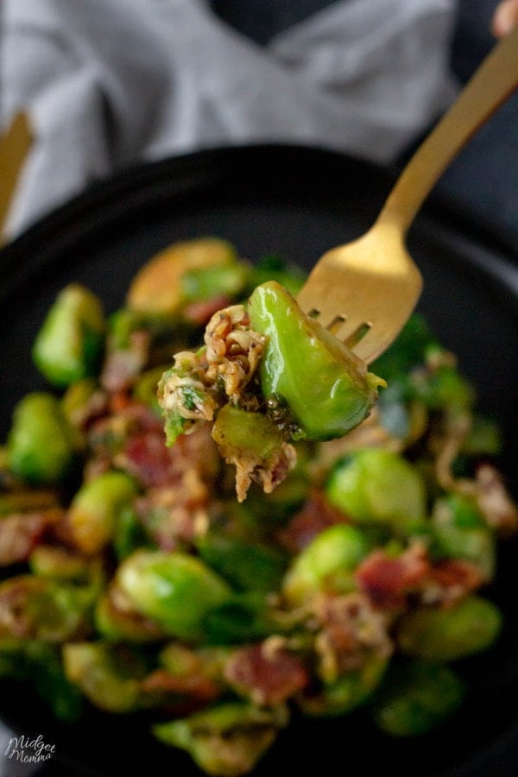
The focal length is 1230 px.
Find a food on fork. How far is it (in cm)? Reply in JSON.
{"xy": [267, 386], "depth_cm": 26.8}
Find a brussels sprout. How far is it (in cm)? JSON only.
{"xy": [309, 367], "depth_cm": 26.2}
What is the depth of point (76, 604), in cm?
39.8
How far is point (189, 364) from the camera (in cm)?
27.0
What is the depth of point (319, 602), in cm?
39.6
